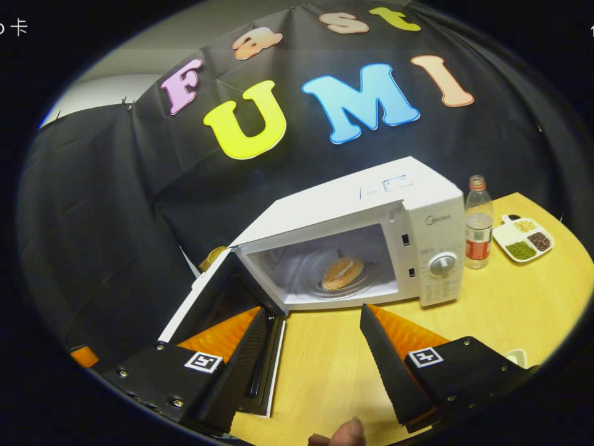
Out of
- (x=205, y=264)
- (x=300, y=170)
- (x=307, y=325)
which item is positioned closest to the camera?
(x=307, y=325)

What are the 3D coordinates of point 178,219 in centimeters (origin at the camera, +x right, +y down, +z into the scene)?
(-53.5, -2.0, 77.7)

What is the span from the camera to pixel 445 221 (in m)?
0.201

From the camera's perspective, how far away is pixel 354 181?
419 mm

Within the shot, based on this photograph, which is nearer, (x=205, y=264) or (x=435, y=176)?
(x=435, y=176)

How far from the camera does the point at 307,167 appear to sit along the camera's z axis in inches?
26.09

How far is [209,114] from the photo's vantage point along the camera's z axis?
2.008ft

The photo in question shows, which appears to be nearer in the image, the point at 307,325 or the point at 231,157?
the point at 307,325

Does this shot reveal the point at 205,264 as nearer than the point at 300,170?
Yes

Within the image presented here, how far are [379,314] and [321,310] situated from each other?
34.2 cm

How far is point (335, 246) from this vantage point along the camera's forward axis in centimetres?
58.2

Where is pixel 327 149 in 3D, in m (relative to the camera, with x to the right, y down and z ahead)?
(0.099, -0.284, 0.625)

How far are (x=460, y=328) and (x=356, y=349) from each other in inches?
7.82

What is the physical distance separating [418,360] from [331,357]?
31.6 cm

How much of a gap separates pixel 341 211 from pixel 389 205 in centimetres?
7.6

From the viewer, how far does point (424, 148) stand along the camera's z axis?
54.7cm

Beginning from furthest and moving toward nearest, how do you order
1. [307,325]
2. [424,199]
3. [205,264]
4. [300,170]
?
[300,170] > [205,264] > [307,325] > [424,199]

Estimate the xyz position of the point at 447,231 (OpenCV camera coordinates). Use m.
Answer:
(0.198, 0.012, 0.206)

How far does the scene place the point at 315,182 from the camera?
26.79 inches

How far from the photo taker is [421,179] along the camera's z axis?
265mm

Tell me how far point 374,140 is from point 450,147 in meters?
0.306

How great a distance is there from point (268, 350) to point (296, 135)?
2.294 feet

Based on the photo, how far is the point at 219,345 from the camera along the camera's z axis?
3.35 inches
